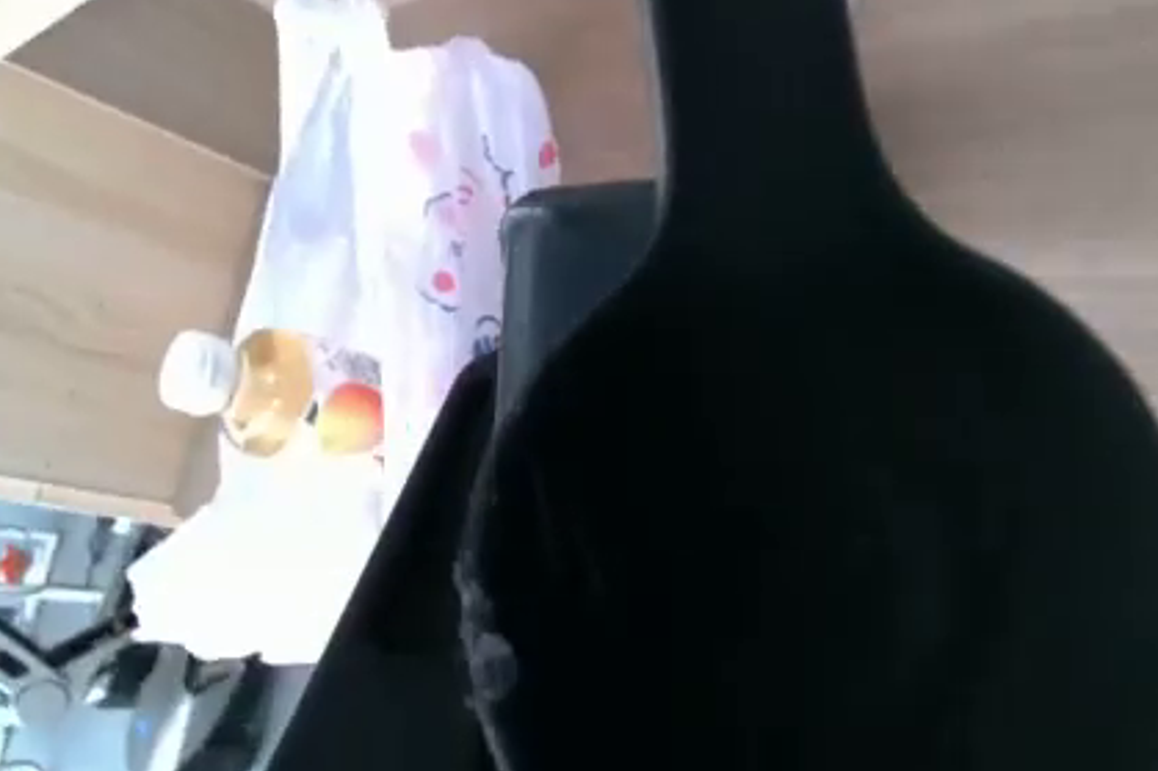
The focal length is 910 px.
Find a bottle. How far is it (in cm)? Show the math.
Pixel: (241, 382)
Endpoints: (161, 392), (313, 392)
Span in the image = 313 - 161 = 152 px
Actual span ~ 7.2 cm
Distance from the camera = focal length * actual span / span in the image = 910 * 7.2 / 152 = 43.1 cm
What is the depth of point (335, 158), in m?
0.568
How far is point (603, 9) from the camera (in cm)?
58.0
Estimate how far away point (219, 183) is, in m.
0.828
